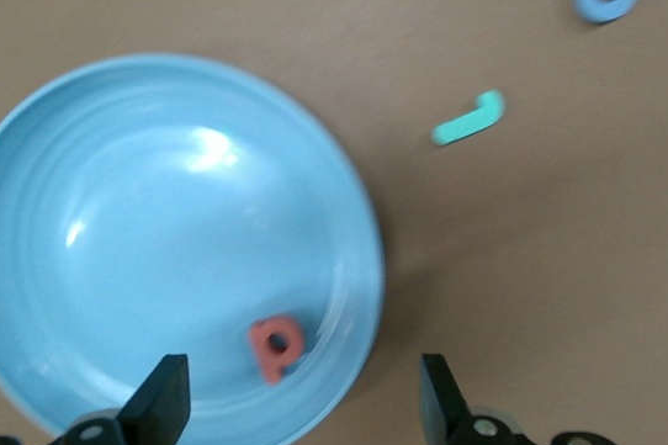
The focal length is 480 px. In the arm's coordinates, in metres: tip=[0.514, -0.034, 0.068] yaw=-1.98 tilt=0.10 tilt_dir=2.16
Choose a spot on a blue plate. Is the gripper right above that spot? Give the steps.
Blue plate: pixel (159, 204)
Going straight down, the gripper lands at: (320, 295)
Gap right in the picture: about -0.077 m
Gap up in the picture: about 0.045 m
Picture right, in the arm's axes = (cos(yaw), sin(yaw)) = (cos(-1.98), sin(-1.98)) = (-0.398, -0.917)
Picture up, in the arm's axes = (-sin(yaw), cos(yaw)) = (0.917, -0.398)
Move = gap right * picture right + gap up * picture up = -0.077 * (-0.398, -0.917) + 0.045 * (0.917, -0.398) = (0.072, 0.053) m
New position = tip + move = (0.514, -0.034) + (0.072, 0.053) = (0.586, 0.019) m
Length of the move = sqrt(0.072^2 + 0.053^2) = 0.089 m
Lined up (within 0.02 m)? 0.089 >= 0.02, so no
